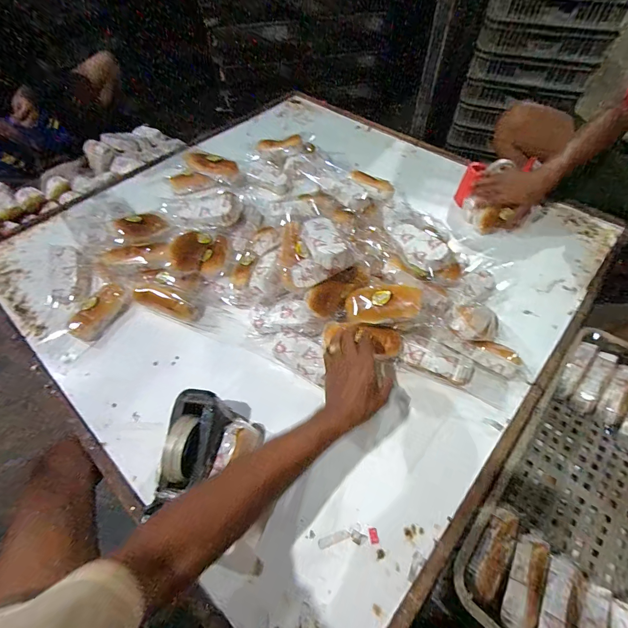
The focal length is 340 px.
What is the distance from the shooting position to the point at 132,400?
0.644 m

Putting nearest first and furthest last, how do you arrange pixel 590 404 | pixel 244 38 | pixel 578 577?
pixel 578 577, pixel 590 404, pixel 244 38

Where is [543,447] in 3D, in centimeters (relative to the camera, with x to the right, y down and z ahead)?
(45.0, 26.1, 66.7)

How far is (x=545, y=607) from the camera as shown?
492mm

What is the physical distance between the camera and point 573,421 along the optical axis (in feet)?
2.236

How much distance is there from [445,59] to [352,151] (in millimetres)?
516

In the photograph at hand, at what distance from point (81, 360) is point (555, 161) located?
3.739ft

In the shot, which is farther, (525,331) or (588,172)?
(588,172)

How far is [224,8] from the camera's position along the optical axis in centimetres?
122.6

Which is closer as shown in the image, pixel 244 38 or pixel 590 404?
pixel 590 404

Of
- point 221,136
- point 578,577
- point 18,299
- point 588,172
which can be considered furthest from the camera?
point 221,136

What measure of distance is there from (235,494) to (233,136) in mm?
1158

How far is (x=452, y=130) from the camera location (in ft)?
4.513

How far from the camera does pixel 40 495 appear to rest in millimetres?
533

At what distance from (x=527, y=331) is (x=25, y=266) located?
115.6 cm

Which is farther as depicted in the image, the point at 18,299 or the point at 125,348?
the point at 18,299

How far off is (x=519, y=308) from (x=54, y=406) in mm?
953

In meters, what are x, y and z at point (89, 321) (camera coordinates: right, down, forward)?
(-0.465, 0.016, 0.704)

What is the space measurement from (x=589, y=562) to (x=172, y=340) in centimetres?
84.5

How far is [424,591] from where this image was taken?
0.469 metres

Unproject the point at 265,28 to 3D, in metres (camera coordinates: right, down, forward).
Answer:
(-0.184, -1.080, 1.286)

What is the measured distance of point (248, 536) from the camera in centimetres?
51.2

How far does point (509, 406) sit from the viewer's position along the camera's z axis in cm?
61.1
